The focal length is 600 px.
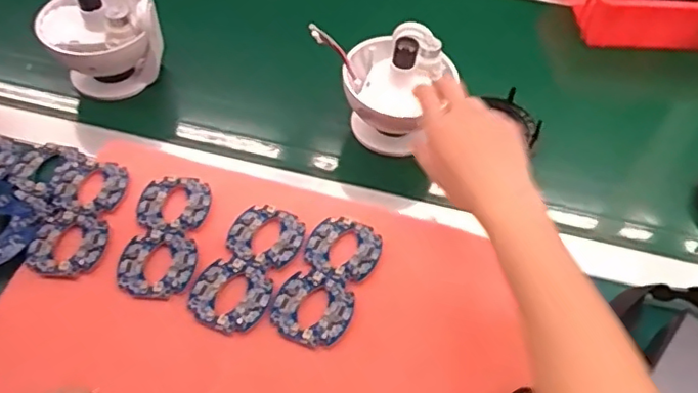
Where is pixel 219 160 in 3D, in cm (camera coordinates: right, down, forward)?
(-13.4, -3.7, 61.4)

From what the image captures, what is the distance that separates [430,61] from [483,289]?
242 mm

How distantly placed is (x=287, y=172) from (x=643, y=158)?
2.251 feet

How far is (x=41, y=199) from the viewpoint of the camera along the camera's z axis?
55.8 centimetres

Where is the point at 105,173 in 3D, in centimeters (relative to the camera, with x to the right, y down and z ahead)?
(-23.5, -2.2, 57.5)

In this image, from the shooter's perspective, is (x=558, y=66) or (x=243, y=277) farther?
(x=558, y=66)

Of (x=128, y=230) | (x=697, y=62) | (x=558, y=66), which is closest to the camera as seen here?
(x=128, y=230)

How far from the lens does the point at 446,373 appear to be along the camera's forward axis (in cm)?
46.9

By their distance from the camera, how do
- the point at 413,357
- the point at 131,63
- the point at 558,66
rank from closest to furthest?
the point at 413,357
the point at 131,63
the point at 558,66

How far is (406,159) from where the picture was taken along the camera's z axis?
2.123ft

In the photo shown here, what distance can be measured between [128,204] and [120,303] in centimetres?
10.3

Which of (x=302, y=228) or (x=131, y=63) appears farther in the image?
(x=131, y=63)

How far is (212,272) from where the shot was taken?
0.517 metres

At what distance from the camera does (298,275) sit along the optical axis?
1.706ft

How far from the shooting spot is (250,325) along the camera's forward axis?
492 millimetres

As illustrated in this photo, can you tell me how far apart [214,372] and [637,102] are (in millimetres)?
789

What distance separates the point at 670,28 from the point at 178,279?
2.164ft

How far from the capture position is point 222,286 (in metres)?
0.510

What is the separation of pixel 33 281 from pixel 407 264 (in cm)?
32.1

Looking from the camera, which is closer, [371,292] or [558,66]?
[371,292]

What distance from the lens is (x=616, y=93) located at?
3.099 feet

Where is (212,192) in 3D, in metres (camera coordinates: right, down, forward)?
(-0.131, -0.003, 0.572)

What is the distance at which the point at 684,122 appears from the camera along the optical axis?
93.4 centimetres
